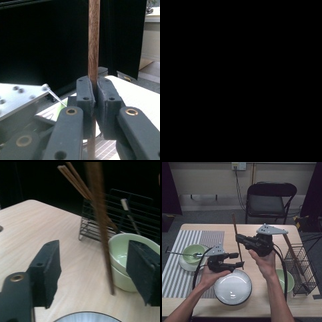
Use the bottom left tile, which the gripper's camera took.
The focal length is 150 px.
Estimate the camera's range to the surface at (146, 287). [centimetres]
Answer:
7.6
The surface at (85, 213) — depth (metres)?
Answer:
0.393
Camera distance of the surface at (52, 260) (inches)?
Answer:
3.1
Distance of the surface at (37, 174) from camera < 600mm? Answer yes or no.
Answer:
no
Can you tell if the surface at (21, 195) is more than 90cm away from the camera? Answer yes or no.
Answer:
yes
